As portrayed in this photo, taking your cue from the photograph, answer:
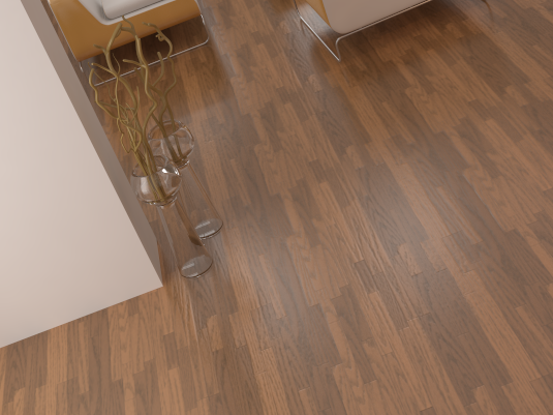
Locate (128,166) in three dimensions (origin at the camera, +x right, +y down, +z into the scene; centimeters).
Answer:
(-77, -22, 477)

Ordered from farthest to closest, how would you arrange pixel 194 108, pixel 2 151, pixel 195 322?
pixel 194 108
pixel 195 322
pixel 2 151

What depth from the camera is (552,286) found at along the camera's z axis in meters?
3.21

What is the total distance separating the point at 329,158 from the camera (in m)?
4.26

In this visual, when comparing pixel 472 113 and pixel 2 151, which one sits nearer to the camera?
pixel 2 151

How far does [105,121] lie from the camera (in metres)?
5.25

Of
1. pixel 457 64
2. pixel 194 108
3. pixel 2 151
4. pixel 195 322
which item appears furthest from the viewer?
pixel 194 108

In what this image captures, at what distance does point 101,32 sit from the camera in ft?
18.0

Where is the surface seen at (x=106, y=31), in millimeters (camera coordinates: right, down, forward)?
(-1022, -1059, 5482)

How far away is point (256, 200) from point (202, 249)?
0.45m

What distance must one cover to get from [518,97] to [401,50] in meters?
0.88

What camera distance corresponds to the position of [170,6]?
18.0 ft

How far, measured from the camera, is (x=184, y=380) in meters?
3.41

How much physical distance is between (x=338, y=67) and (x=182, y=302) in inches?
69.9

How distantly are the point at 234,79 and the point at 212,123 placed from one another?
444 mm

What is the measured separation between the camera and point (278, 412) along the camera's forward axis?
315cm

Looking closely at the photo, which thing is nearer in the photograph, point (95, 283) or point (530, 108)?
point (95, 283)

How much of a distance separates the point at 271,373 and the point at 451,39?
2288 millimetres

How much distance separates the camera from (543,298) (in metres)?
3.18

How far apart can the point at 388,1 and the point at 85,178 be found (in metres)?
2.07

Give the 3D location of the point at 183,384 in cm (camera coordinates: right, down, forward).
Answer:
(-34, 64, 340)

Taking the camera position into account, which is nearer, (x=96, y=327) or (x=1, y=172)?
(x=1, y=172)

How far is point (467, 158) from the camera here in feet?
12.9
